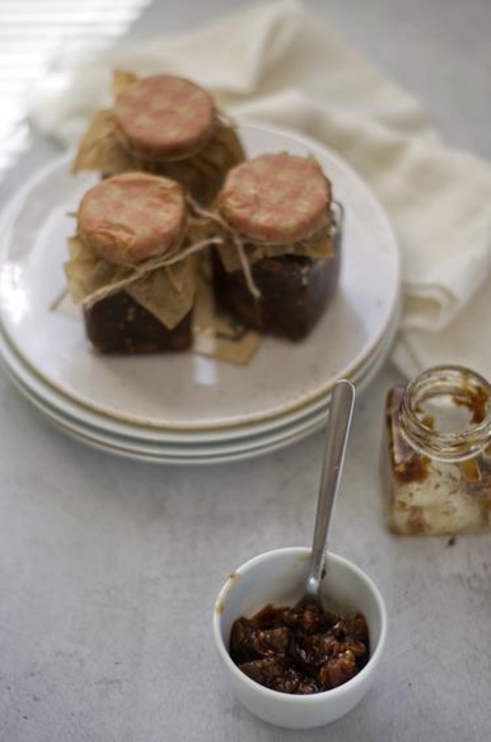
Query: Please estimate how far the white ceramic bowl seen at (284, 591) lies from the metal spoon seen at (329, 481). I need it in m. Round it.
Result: Roughly 0.06 m.
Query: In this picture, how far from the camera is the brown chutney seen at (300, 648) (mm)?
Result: Roughly 778 mm.
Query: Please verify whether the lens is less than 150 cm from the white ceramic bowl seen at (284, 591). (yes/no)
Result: Yes.
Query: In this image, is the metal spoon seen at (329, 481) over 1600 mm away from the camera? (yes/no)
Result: No.
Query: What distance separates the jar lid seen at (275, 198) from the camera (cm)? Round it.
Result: Roughly 87 cm.
